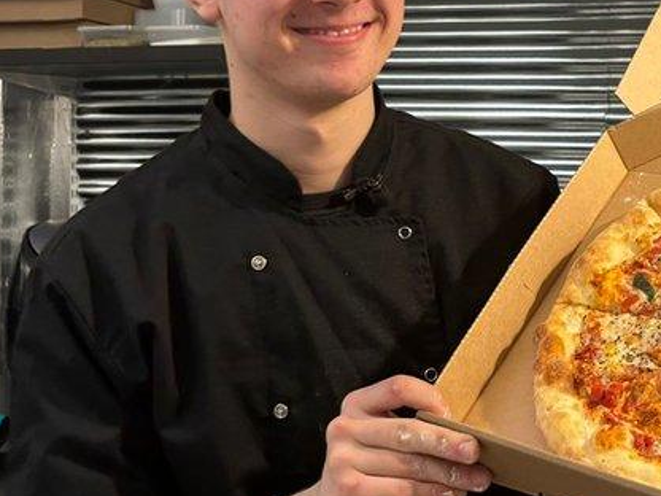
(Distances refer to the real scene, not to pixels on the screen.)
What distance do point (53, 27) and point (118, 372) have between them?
190 cm

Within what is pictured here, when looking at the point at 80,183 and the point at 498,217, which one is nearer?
the point at 498,217

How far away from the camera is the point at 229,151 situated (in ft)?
4.54

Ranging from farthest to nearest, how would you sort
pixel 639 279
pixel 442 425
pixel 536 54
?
pixel 536 54, pixel 639 279, pixel 442 425

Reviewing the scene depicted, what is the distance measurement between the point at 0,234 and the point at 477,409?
262 centimetres

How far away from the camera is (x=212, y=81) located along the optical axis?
10.7ft

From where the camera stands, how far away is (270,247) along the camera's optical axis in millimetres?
1363

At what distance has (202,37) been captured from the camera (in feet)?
9.17

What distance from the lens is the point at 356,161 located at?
139 centimetres

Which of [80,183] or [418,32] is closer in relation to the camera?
[418,32]

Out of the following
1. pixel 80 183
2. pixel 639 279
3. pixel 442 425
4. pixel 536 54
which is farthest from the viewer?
pixel 80 183

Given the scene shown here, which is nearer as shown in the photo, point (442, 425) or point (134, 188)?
point (442, 425)

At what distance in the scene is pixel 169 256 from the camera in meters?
1.36

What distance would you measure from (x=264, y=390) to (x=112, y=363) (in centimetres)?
19

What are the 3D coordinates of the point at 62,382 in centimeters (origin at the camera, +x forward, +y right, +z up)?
(131, -32, -16)

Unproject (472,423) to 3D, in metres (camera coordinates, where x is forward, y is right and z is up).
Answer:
(1.16, 0.16, -0.20)

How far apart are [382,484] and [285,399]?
364mm

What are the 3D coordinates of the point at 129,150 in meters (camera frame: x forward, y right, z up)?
(3.43, -0.64, 0.32)

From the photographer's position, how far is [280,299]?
135 cm

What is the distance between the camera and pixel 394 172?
4.71ft

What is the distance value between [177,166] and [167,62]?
57.7 inches

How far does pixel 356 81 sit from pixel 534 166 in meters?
0.41

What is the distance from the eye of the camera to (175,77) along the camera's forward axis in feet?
10.8
